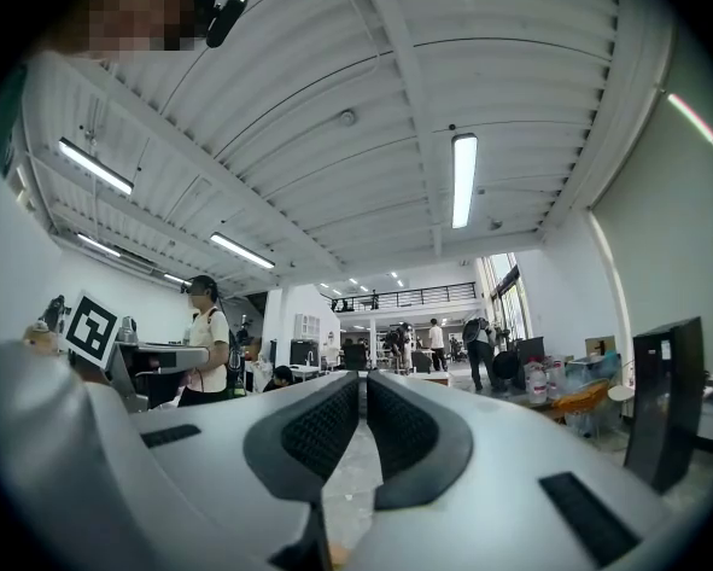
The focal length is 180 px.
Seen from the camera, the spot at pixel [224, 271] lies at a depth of 164in.
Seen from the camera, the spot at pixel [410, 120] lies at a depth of 45in.
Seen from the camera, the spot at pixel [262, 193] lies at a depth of 77in.
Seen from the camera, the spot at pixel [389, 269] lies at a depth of 141in.
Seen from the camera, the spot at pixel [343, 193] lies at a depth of 80in.
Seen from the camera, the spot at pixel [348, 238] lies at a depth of 118in.
